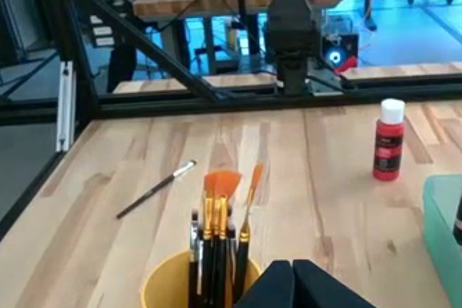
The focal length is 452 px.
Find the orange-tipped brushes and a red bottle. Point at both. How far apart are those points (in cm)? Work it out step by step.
Orange-tipped brushes: at (218, 243), depth: about 31.6 cm
Red bottle: at (387, 140), depth: about 54.1 cm
Offset in the image plane: about 21.2 cm
Depth offset = 54.1 - 31.6 = 22.5 cm
Distance = sqrt(offset in the image plane^2 + depth offset^2) = sqrt(21.2^2 + 22.5^2) = 30.9 cm
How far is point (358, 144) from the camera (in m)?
0.66
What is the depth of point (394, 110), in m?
0.52
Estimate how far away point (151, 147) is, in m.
0.69
